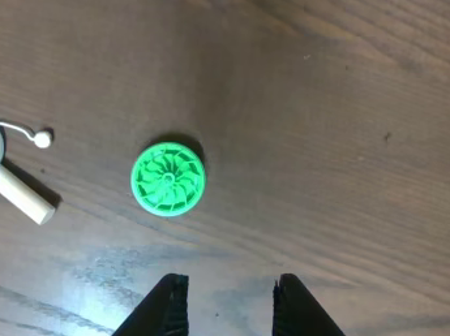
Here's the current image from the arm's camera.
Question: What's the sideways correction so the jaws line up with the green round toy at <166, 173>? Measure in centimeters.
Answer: Left: 3.9 centimeters

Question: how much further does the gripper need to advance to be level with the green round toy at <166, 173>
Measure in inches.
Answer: 7.4 inches

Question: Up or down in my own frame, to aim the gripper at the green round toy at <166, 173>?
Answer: Down

